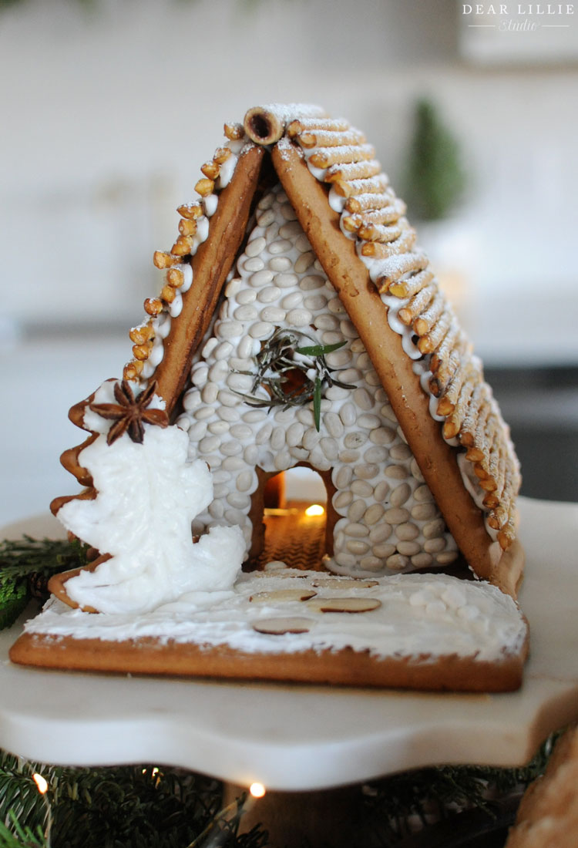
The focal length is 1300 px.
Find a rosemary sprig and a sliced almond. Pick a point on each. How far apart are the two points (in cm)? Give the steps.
Rosemary sprig: pixel (292, 373), depth ≈ 49.5 cm
Sliced almond: pixel (343, 604), depth ≈ 43.0 cm
Difference across the image ≈ 8.1 cm
Depth difference = 49.5 - 43.0 = 6.5 cm
Distance = √(difference across the image² + depth difference²) = √(8.1² + 6.5²) = 10.4 cm
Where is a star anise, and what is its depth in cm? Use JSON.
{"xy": [130, 412], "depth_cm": 43.3}
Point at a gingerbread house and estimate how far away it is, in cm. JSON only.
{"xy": [330, 401], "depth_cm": 48.1}
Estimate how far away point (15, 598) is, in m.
0.465
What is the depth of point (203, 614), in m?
0.429
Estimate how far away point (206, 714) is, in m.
0.387
